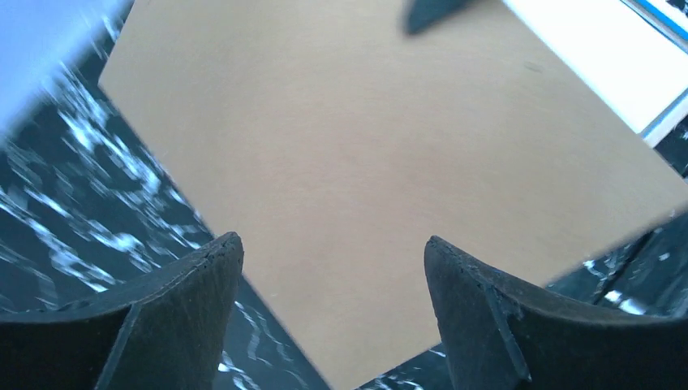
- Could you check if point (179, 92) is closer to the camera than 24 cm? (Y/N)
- N
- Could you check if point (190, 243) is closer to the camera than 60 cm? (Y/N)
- Y
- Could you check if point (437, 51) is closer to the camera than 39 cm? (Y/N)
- Y
